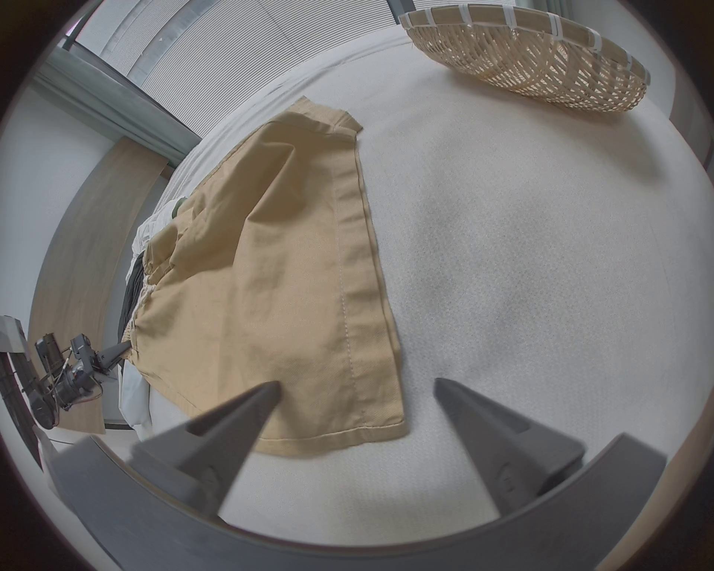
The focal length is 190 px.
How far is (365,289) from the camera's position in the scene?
101 millimetres

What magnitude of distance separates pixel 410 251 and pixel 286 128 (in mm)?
130

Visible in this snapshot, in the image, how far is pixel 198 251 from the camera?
6.67 inches

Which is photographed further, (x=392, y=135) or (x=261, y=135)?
(x=392, y=135)

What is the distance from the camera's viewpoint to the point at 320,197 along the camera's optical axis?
131 mm

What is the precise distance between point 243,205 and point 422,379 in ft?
0.572

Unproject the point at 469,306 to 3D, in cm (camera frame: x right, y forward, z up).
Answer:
(5.2, 8.1, -1.0)

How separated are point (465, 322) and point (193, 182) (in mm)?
666

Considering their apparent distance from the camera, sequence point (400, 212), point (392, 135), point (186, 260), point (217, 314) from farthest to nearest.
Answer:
1. point (186, 260)
2. point (217, 314)
3. point (392, 135)
4. point (400, 212)

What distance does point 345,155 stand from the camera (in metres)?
0.140

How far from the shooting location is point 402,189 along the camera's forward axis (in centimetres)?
11.3

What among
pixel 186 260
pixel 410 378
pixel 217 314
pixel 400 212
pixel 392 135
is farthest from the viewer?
pixel 186 260

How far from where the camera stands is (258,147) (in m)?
0.114

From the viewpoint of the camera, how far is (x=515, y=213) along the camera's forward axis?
0.258 ft

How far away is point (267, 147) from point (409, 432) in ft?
0.649

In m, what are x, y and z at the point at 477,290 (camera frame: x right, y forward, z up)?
(0.057, 0.081, -0.002)

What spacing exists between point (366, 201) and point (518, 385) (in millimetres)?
133

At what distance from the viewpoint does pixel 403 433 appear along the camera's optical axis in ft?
0.255

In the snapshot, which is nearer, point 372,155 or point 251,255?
point 251,255

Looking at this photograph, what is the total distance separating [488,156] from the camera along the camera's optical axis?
3.57 inches

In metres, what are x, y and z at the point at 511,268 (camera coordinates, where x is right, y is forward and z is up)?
(0.073, 0.076, 0.008)

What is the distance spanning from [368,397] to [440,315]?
0.053 m

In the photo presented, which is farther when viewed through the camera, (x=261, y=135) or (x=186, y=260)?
(x=186, y=260)
